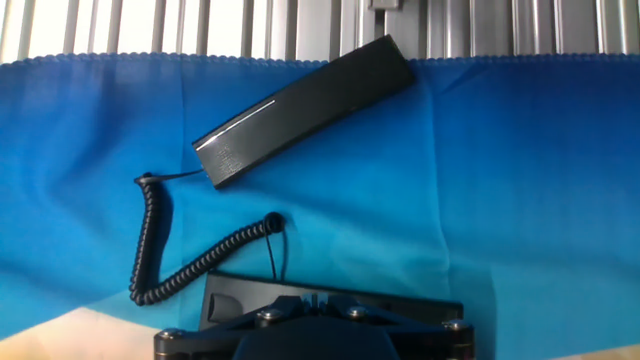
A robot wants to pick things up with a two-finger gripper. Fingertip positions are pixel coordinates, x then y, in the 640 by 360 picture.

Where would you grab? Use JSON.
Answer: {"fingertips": [[285, 80], [323, 148]]}

